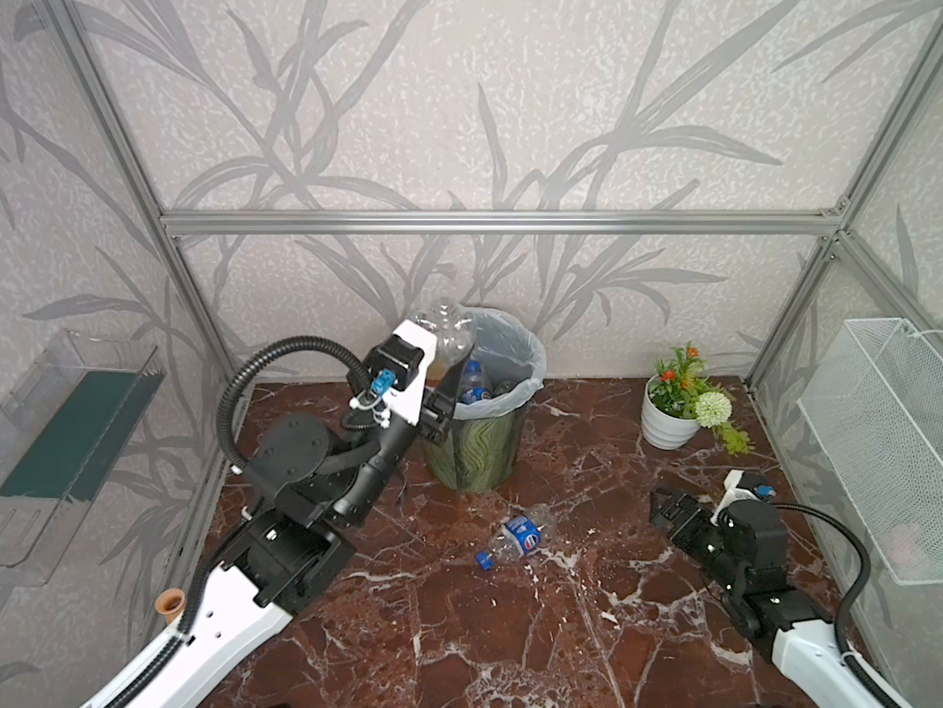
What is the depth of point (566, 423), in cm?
116.2
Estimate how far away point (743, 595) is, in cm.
64.3
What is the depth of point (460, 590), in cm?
92.4
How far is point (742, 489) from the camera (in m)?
0.744
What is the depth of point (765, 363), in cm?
120.6
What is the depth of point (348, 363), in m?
0.395
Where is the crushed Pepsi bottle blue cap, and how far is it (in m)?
(521, 535), 0.941 m
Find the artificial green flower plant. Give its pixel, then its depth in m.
(682, 384), 1.009 m
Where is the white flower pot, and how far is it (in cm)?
(665, 430), 105.3 cm
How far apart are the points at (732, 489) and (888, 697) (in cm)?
31.8
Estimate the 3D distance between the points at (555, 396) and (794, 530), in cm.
52.3
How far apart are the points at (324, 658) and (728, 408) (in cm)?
80.4
